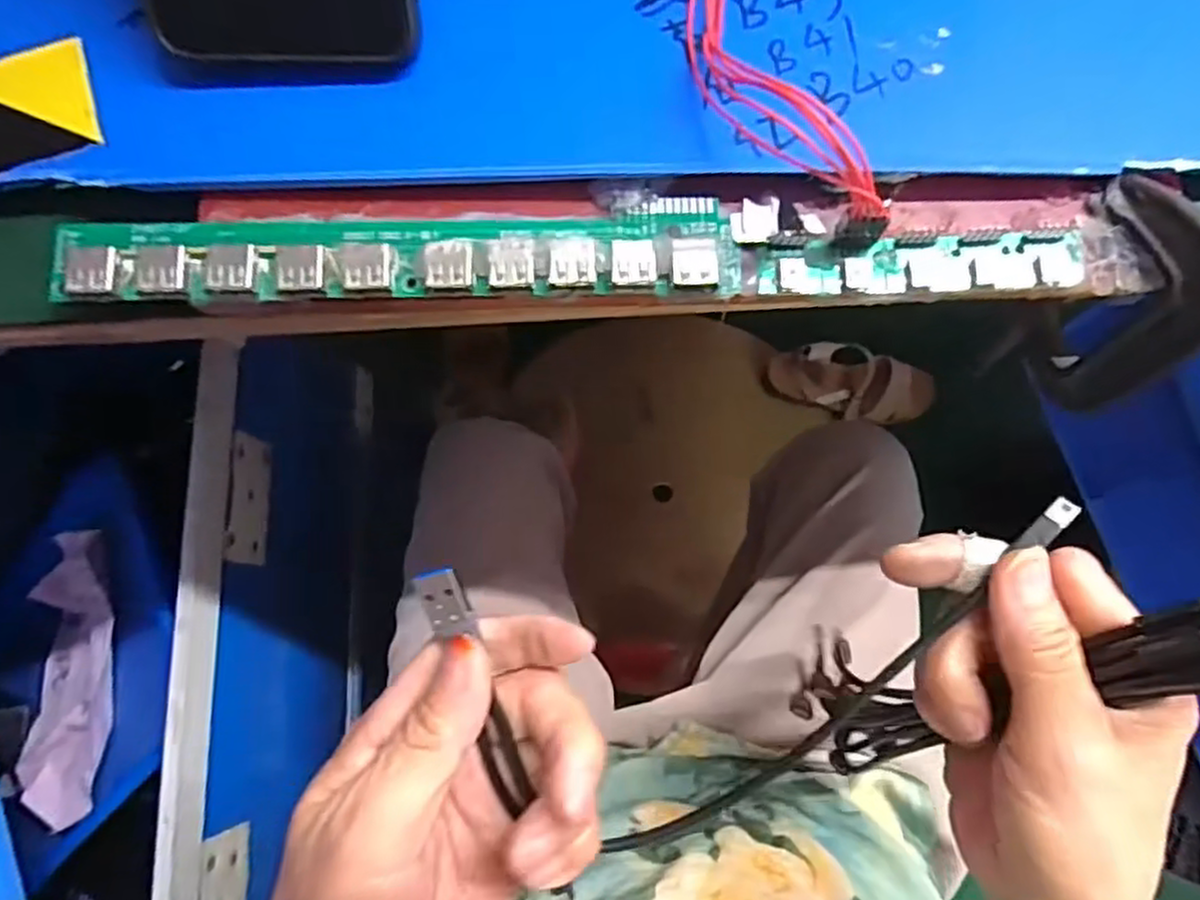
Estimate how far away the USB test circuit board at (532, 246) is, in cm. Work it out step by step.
Edges: (53, 253), (1133, 246)
True size ≈ 33.0 cm
Size in pixels = √((1133 - 53)² + (253 - 246)²) = 1080 px
Focal length ≈ 740 px
Distance from the camera = focal length · true size / size in pixels = 740 · 33.0 / 1080 = 22.6 cm
